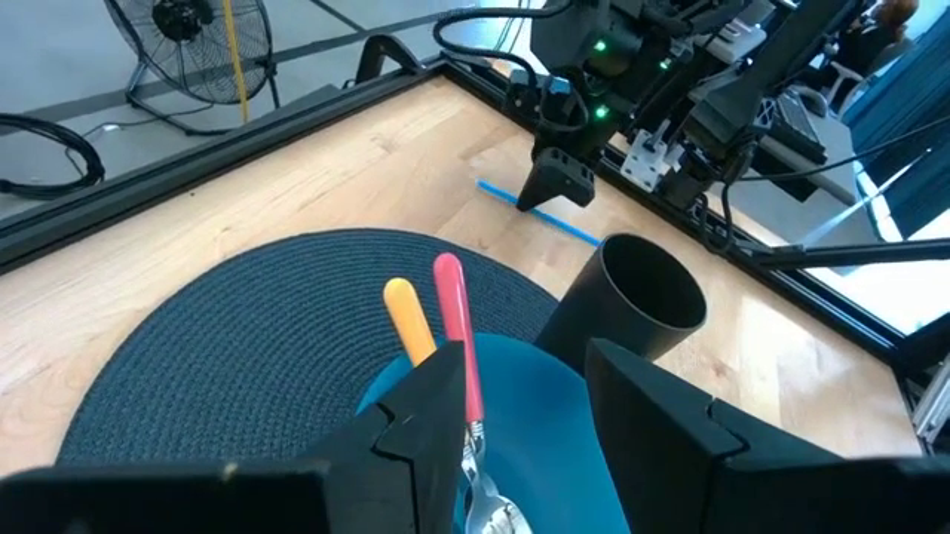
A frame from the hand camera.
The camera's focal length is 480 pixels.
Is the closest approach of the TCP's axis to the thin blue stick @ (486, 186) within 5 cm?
Yes.
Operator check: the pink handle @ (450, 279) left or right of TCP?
The answer is left.
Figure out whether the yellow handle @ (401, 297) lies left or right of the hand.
From what I can see, left.
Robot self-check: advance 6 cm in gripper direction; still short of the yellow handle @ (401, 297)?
Yes.
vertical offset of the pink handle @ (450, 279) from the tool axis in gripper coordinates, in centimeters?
The gripper's vertical error to the pink handle @ (450, 279), expressed in its own frame, is 4.1 cm down.
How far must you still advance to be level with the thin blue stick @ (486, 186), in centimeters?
Still 43.4 cm.
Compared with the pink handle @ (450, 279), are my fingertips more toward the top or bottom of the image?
The fingertips are closer to the bottom edge than the pink handle @ (450, 279).
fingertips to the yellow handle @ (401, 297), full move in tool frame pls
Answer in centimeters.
Move the gripper 5.2 cm left, 4.4 cm down and 13.8 cm forward.
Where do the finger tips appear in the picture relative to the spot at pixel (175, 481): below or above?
In the picture, the finger tips are above the spot at pixel (175, 481).
